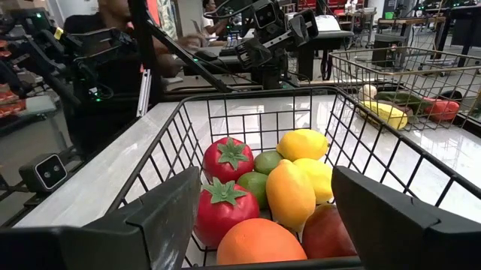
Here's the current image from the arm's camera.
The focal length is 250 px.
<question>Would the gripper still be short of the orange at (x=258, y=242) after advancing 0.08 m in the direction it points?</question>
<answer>No.</answer>
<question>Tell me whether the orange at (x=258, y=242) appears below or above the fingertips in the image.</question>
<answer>Below.</answer>
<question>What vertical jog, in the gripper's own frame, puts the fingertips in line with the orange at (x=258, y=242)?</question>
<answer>Down by 8.4 cm.</answer>
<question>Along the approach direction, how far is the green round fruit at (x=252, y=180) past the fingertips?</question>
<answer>About 16.6 cm.</answer>
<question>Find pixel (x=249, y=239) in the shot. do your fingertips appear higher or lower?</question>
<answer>Higher.</answer>
